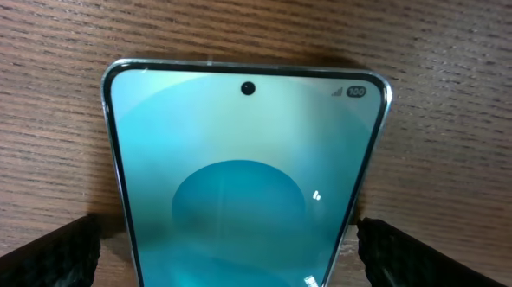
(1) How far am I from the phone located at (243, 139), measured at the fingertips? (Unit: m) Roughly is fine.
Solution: The gap between the jaw tips and the phone located at (243, 139) is about 0.04 m.
